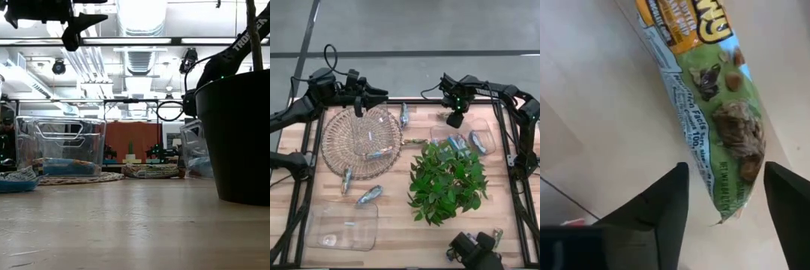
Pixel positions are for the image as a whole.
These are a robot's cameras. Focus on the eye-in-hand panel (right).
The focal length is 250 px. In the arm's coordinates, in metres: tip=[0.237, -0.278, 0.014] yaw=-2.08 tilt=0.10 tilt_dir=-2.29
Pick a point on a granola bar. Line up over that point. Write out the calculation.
Granola bar: at (703, 97)
Spot straight below the gripper: (732, 174)
Gap right in the picture ≈ -0.012 m
Gap up in the picture ≈ 0.037 m
Picture right, in the arm's axes = (cos(yaw), sin(yaw)) = (cos(-2.08), sin(-2.08)) = (-0.487, -0.873)
Picture up, in the arm's axes = (-sin(yaw), cos(yaw)) = (0.873, -0.487)
Move = gap right × picture right + gap up × picture up = -0.012 × (-0.487, -0.873) + 0.037 × (0.873, -0.487) = (0.038, -0.008) m
Goal = tip + move = (0.237, -0.278) + (0.038, -0.008) = (0.275, -0.286) m
Distance to move = √(0.038² + (-0.008)²) = 0.039 m
Lined up already (within 0.02 m)? 0.039 ≥ 0.02, so no
